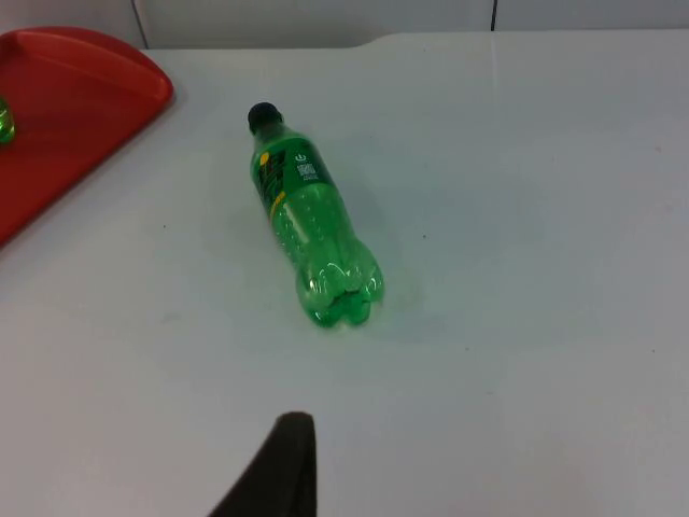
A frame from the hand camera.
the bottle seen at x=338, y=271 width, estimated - 6 cm
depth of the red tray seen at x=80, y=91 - 68 cm
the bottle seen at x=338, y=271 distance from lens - 45 cm
